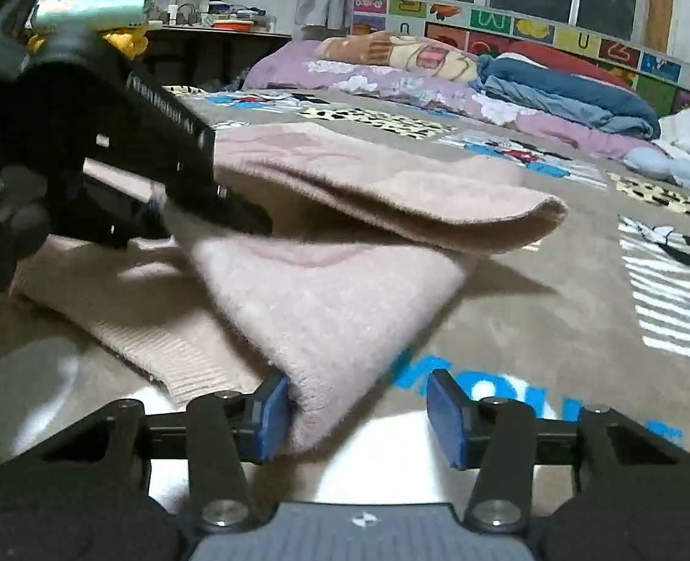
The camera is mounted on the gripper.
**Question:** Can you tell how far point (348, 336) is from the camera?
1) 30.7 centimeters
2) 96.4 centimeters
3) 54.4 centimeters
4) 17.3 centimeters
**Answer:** 4

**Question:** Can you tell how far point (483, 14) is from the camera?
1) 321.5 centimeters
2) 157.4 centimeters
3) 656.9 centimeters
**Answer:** 2

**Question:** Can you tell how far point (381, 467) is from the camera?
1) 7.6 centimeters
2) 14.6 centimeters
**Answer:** 2

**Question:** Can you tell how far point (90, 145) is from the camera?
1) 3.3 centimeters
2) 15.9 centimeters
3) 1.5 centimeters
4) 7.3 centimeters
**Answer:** 2

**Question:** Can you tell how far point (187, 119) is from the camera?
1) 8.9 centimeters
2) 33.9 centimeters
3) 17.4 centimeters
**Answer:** 3

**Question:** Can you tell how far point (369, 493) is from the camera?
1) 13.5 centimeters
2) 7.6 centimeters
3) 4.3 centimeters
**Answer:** 1

